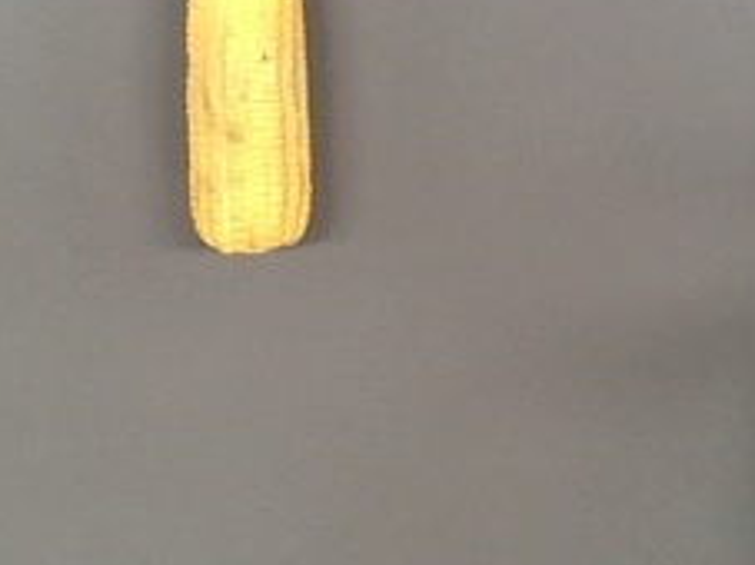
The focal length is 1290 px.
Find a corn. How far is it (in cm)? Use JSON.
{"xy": [244, 108], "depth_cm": 52.2}
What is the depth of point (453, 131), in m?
0.570
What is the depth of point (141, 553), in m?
0.605
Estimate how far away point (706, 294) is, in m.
0.585
